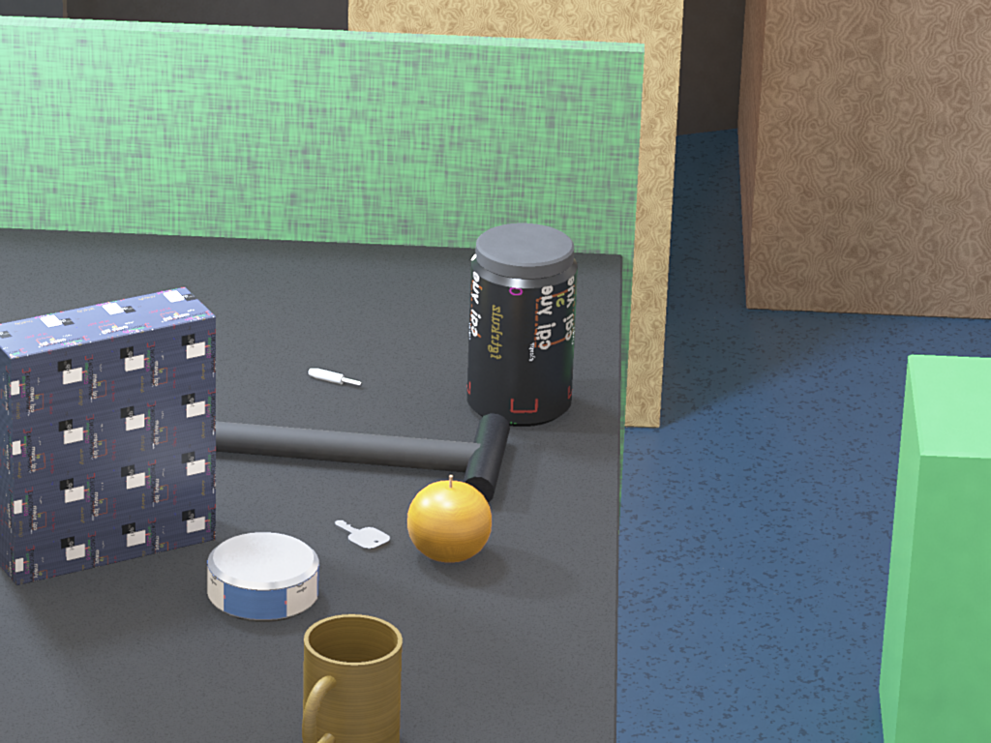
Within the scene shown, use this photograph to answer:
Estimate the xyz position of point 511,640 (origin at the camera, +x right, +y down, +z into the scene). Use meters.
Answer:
(0.012, 0.204, 3.119)

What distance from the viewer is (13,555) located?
3.161 m

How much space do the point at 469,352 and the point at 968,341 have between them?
226.8 cm

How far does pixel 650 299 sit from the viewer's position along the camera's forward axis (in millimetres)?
5255

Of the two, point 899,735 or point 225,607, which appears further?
point 899,735

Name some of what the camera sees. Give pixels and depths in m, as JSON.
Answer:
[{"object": "plug", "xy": [332, 377], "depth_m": 3.483}, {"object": "mug", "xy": [351, 681], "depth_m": 2.921}]

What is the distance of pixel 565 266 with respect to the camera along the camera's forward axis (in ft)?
11.080

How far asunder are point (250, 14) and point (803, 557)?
1306mm

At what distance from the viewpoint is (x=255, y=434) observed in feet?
11.001

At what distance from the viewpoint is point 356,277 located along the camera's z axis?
3672 mm

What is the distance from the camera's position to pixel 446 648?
3.106 meters

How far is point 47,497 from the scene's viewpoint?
3.147 metres

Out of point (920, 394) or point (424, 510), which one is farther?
point (920, 394)

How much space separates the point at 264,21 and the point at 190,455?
272.9 centimetres

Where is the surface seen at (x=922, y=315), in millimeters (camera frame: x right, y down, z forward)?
(587, -76, 5657)

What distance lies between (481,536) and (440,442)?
16.5cm

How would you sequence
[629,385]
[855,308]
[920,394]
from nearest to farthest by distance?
1. [920,394]
2. [629,385]
3. [855,308]

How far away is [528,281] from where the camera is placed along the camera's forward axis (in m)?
3.365
